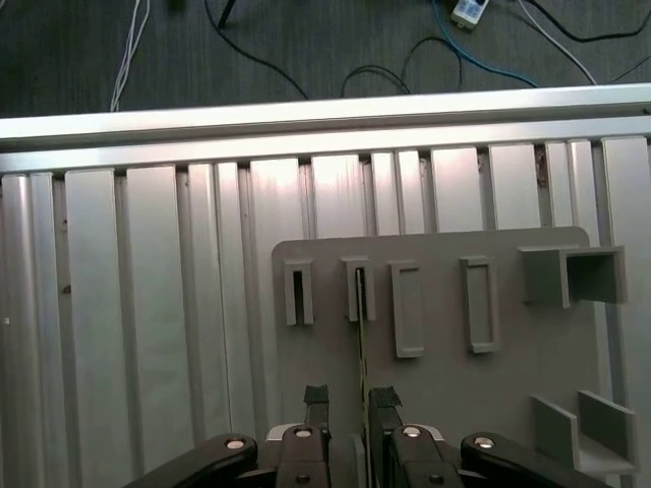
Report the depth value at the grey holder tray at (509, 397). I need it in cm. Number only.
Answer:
25.6
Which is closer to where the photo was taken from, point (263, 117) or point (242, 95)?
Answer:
point (263, 117)
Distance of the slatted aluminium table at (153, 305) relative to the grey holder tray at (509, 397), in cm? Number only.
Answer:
23.6
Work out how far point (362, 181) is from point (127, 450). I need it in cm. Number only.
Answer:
22.9
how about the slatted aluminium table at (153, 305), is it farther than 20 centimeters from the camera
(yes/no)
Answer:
yes
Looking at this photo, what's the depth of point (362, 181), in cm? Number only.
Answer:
26.7
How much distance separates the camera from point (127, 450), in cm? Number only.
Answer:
25.3
